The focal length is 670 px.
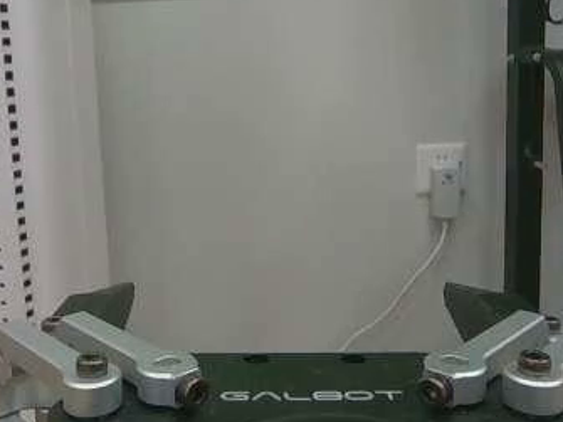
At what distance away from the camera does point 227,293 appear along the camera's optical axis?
116.2 cm

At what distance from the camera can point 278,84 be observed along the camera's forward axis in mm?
1086

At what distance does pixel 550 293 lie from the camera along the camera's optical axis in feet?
3.969

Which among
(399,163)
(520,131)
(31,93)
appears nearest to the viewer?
(31,93)

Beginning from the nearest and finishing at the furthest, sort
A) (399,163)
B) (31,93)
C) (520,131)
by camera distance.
1. (31,93)
2. (520,131)
3. (399,163)

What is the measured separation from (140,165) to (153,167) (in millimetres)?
23

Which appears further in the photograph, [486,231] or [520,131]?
[486,231]

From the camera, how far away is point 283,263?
1.158 meters

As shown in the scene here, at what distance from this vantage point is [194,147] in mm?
1099

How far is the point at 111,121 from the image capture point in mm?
1072

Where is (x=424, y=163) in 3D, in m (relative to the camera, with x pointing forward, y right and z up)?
(1.132, 0.242, 0.082)

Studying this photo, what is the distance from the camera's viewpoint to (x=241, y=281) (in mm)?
1159

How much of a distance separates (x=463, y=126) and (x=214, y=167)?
1.404 feet

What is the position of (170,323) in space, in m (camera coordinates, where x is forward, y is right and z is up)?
(1.167, -0.193, -0.193)

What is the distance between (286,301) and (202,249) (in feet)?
0.567

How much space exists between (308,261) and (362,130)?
0.800 ft

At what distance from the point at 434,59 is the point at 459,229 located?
11.72 inches

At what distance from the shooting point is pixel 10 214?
1.850 ft

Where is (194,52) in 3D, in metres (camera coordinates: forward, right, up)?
(1.062, -0.143, 0.259)

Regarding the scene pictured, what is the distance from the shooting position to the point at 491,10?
1.089 metres

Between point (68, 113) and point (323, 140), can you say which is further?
point (323, 140)

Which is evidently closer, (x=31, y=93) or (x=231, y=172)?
(x=31, y=93)

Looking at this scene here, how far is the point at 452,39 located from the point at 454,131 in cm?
15.6
